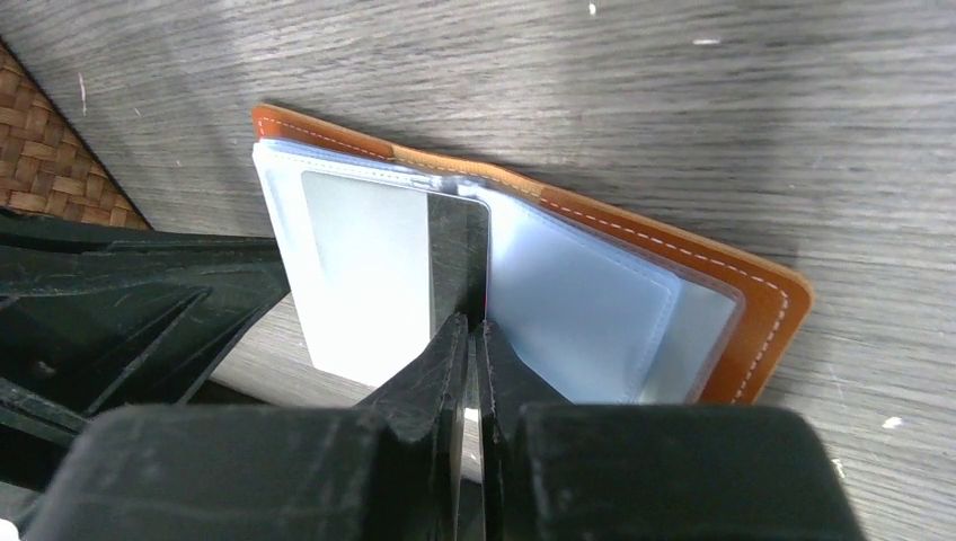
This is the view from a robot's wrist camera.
left or right of the jaws: the brown wicker basket located at (40, 158)
Tell me briefly.
Answer: Easy: left.
For this image, determine the depth of the brown wicker basket located at (40, 158). I need it in inches. Answer in a sentence.
Answer: Its depth is about 9 inches.
Is the thin credit card located at (458, 254) within 0.5 inches of the gripper's line of approach? True or false?
Answer: False.
